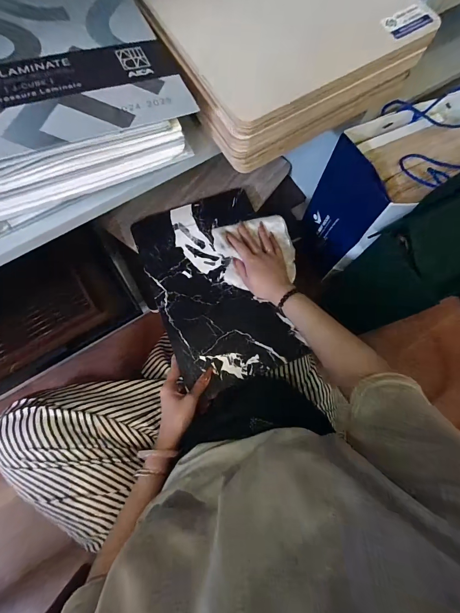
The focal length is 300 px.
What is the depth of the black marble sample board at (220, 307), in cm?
57.4
